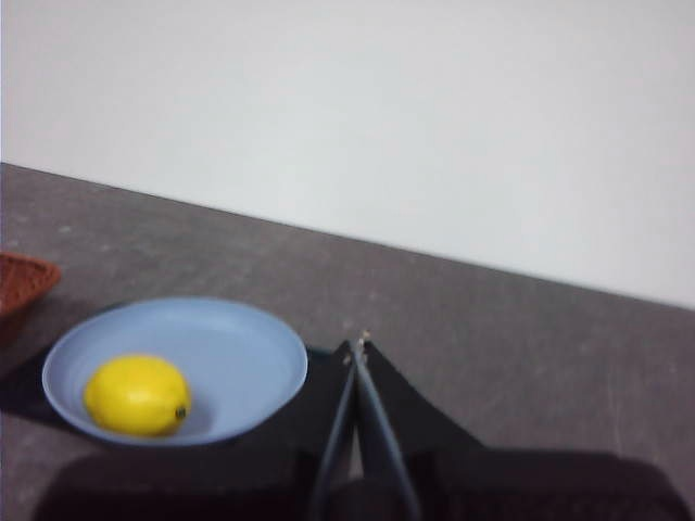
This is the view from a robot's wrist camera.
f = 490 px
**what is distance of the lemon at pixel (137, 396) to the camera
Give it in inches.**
12.7 in.

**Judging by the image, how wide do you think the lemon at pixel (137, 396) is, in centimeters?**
7.0 cm.

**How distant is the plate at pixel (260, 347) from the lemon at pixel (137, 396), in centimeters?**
14.8 cm.

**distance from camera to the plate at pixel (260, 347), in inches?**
18.1 in.

